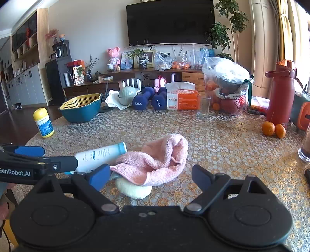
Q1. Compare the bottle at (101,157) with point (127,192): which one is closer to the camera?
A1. That's point (127,192).

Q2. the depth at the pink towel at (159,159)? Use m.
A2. Approximately 0.271m.

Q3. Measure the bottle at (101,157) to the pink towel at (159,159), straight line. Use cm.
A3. About 12.0cm apart.

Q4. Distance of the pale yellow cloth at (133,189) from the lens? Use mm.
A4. I'd estimate 223mm.

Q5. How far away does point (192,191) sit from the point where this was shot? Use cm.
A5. 25.0cm from the camera.

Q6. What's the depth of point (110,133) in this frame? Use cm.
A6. The depth is 44.9cm.

